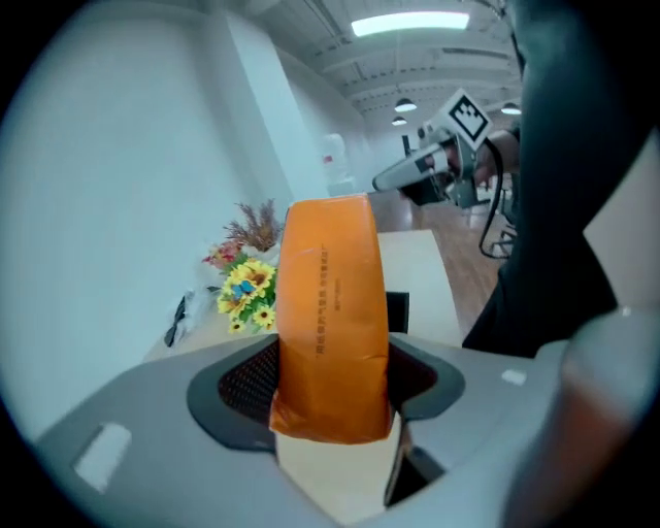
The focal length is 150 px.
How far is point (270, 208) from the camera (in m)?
0.585
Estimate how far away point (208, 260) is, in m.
0.486
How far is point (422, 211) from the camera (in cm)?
230.5
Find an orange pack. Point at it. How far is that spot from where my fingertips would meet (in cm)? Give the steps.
Where the fingertips would meet: pixel (340, 333), depth ≈ 11.0 cm
Orange pack: pixel (331, 396), depth ≈ 6.2 cm
Ahead = object depth − fingertip depth = 6.2 − 11.0 = -4.8 cm
Right of the fingertips ≈ -0.7 cm
Down from the fingertips ≈ 1.3 cm
Total distance = √(ahead² + right² + down²) = √((-4.8)² + (-0.7)² + 1.3²) = 5.0 cm
